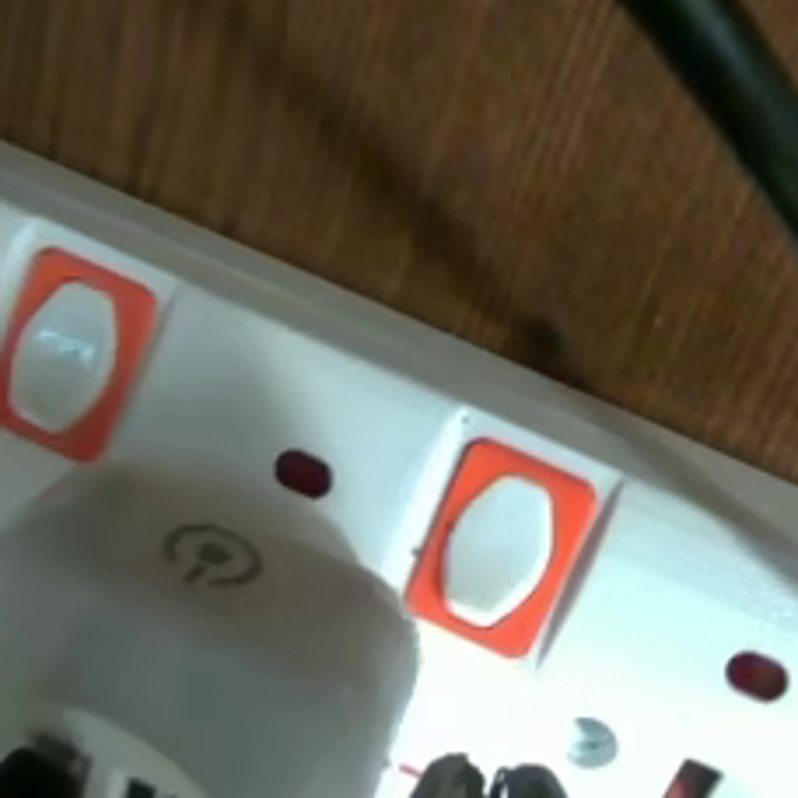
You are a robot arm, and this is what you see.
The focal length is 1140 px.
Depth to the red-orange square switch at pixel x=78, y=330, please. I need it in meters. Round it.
The depth is 0.13 meters.
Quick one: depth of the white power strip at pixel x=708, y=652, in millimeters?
Its depth is about 124 millimeters.
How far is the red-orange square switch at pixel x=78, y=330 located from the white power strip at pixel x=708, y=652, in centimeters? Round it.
They're about 8 centimeters apart.
